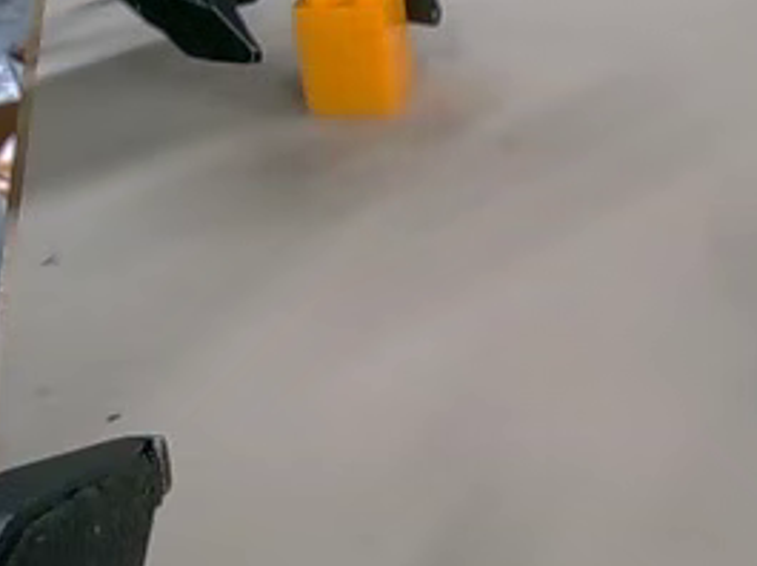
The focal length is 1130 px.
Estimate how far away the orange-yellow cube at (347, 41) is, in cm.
36.6
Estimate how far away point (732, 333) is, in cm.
27.1
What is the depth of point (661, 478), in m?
0.232
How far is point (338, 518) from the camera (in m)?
0.229
